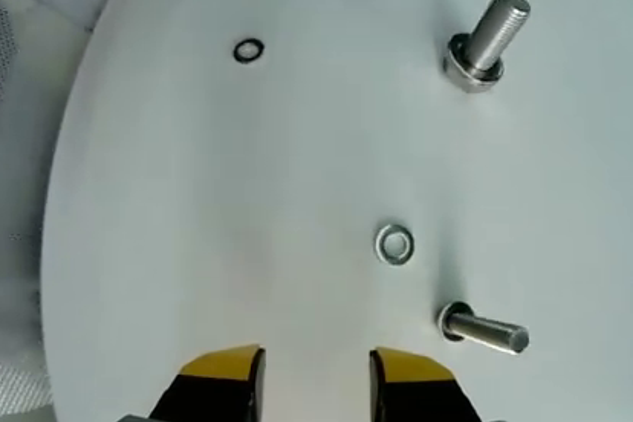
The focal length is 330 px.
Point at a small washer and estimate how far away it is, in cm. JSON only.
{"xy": [393, 240], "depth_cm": 14.8}
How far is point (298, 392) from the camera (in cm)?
13.6
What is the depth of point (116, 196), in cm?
16.0
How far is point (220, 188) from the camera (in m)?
0.157
